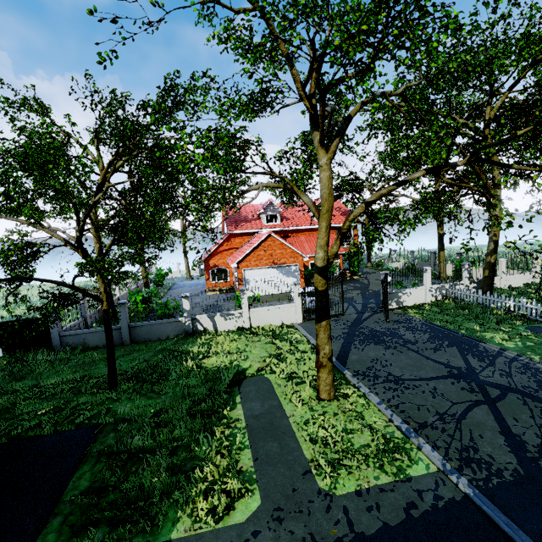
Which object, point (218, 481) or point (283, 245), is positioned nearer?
point (218, 481)

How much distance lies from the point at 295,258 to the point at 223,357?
14.3m

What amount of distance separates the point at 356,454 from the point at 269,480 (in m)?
2.19

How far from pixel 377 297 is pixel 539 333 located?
999cm

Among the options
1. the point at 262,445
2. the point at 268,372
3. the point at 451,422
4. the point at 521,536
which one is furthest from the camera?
the point at 268,372

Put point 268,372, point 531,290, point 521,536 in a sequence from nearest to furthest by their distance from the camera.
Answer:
point 521,536, point 268,372, point 531,290

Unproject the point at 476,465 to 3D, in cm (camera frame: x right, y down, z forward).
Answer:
(461, 437, 609)

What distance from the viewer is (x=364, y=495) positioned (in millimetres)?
5461

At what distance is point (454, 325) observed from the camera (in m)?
14.6

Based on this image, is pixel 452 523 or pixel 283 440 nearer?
pixel 452 523

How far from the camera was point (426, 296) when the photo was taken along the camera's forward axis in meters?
18.9

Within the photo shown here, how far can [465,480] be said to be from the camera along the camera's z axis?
18.9 feet

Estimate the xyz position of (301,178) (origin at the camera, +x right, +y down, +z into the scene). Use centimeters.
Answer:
(131, -405, 1183)

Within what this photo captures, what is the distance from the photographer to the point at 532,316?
15125 millimetres

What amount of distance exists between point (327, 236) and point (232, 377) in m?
6.51

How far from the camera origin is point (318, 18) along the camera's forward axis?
6.40 meters

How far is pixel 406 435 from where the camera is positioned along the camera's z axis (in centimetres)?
708

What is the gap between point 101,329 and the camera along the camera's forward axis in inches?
571

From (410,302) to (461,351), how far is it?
24.8 feet

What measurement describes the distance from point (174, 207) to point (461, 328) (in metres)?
25.5

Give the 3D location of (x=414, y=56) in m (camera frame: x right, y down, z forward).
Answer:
(3.61, -5.40, 6.81)

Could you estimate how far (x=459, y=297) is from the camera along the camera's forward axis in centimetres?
1841
